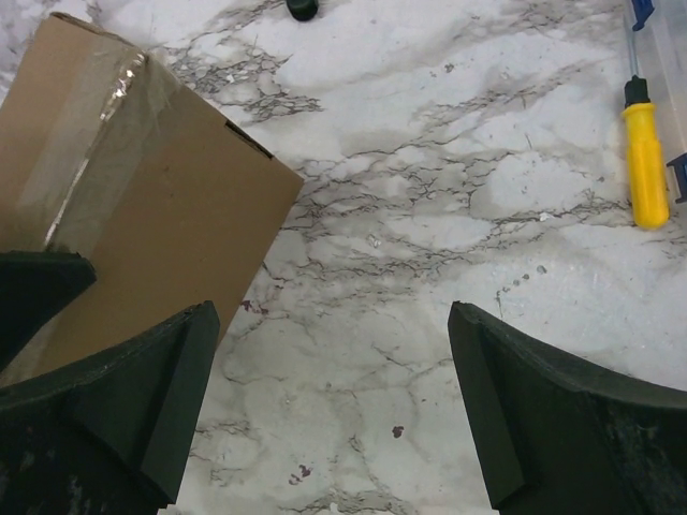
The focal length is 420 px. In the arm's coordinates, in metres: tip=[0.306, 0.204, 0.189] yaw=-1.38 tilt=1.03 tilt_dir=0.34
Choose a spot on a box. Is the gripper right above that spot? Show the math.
Box: at (127, 174)
Going straight down, the gripper lands at: (395, 317)
Offset right in the image ≈ -0.092 m
Offset up in the image ≈ 0.062 m
Image right, in the arm's axes = (cos(yaw), sin(yaw)) = (cos(-1.38), sin(-1.38)) = (0.190, -0.982)
Image up, in the arm's axes = (-sin(yaw), cos(yaw)) = (0.982, 0.190)
Move = offset right · image right + offset up · image up = -0.092 · (0.190, -0.982) + 0.062 · (0.982, 0.190) = (0.043, 0.102) m
Target = tip + move = (0.306, 0.204) + (0.043, 0.102) = (0.349, 0.306) m
Length of the move = √(0.043² + 0.102²) = 0.111 m
Lined up (within 0.02 m)? 0.111 ≥ 0.02, so no
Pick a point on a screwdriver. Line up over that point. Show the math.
Screwdriver: at (645, 160)
Going straight down, the gripper lands at: (395, 317)
Offset right in the image ≈ 0.169 m
Offset up in the image ≈ 0.098 m
Image right, in the arm's axes = (cos(yaw), sin(yaw)) = (cos(-1.38), sin(-1.38)) = (0.190, -0.982)
Image up, in the arm's axes = (-sin(yaw), cos(yaw)) = (0.982, 0.190)
Move = offset right · image right + offset up · image up = 0.169 · (0.190, -0.982) + 0.098 · (0.982, 0.190) = (0.128, -0.147) m
Target = tip + move = (0.306, 0.204) + (0.128, -0.147) = (0.434, 0.057) m
Length of the move = √(0.128² + (-0.147)²) = 0.195 m
Lined up before the move (within 0.02 m)? 0.195 ≥ 0.02, so no
